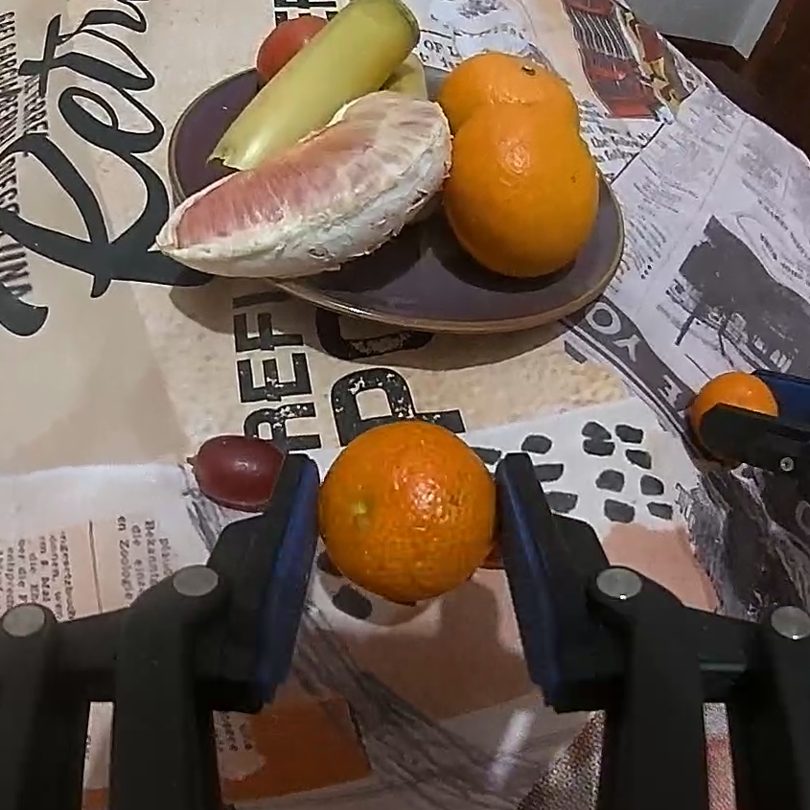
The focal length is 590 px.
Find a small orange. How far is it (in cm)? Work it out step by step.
Location: (406, 500)
Edge pixels: (344, 449), (470, 575)
Apparent span = √((470 - 344)² + (575 - 449)²) = 178 px
Actual span ≈ 3.5 cm
Distance from the camera = focal length × actual span / apparent span = 590 × 3.5 / 178 = 11.6 cm
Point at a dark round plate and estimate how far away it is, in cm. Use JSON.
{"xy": [417, 280], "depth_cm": 21.3}
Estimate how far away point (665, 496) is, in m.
0.18
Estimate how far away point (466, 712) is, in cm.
13.1
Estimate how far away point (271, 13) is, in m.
0.34
